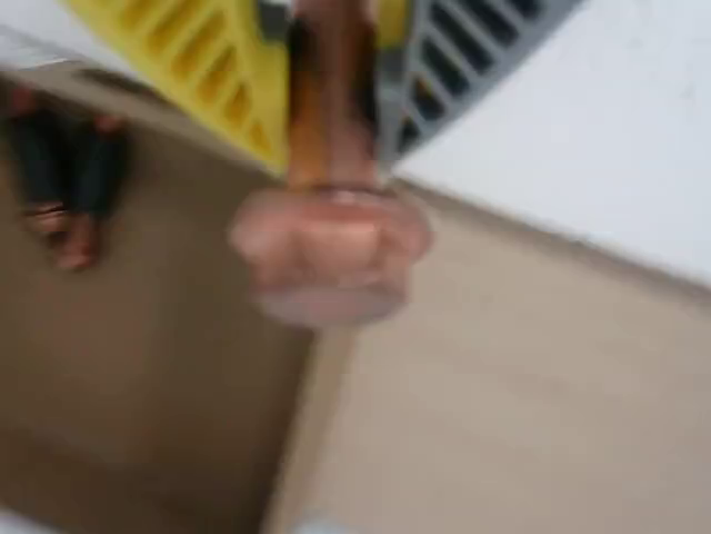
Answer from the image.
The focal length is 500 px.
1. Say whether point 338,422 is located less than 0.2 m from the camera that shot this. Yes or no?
No
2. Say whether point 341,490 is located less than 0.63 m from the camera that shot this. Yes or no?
Yes
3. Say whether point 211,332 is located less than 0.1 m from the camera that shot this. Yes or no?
No
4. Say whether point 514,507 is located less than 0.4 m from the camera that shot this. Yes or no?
Yes
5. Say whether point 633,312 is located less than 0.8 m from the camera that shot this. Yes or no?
Yes
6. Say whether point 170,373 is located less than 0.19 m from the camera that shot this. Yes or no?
No
